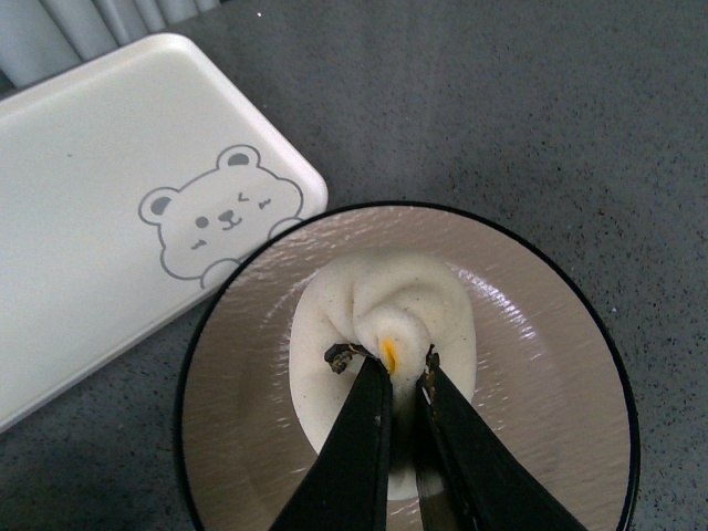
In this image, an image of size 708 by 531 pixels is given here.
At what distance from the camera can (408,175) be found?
1.138ft

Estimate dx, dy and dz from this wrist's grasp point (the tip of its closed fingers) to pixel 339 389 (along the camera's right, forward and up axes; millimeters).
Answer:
(-12, 3, -7)

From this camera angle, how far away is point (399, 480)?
0.091 m

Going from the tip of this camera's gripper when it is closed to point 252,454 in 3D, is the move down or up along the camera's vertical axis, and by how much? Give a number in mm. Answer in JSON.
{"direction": "down", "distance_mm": 68}

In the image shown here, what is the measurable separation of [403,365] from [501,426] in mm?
166

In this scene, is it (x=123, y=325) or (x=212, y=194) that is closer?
(x=123, y=325)

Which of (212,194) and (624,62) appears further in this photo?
(624,62)

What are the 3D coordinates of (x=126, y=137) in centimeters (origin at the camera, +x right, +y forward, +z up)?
(-19.7, 37.9, 11.6)

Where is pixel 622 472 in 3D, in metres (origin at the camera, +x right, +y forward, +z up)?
(0.118, 0.193, -0.089)

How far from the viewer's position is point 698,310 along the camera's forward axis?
0.286 m

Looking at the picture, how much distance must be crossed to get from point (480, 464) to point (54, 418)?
0.285 metres

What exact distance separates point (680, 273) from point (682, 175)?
0.093 m

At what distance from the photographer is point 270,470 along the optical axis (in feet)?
0.704

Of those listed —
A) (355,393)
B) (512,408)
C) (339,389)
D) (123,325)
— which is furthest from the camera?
(123,325)

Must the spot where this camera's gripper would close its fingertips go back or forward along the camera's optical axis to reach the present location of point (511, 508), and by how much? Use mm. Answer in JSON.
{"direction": "back", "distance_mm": 43}

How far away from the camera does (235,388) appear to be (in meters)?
0.228

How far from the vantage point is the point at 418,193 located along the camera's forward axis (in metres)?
0.338

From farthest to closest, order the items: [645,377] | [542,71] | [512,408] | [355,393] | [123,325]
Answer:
1. [542,71]
2. [123,325]
3. [645,377]
4. [512,408]
5. [355,393]

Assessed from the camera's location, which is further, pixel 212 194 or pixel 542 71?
pixel 542 71

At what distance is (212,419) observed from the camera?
21.7 centimetres

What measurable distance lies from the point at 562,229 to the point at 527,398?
14.6 centimetres

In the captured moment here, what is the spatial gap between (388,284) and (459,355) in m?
0.024

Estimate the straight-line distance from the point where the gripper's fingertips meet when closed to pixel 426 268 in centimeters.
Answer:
2.4

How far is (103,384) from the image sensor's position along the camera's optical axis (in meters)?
0.272

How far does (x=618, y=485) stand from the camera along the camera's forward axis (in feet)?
0.626

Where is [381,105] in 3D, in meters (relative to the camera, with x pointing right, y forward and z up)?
(0.024, 0.386, 0.146)
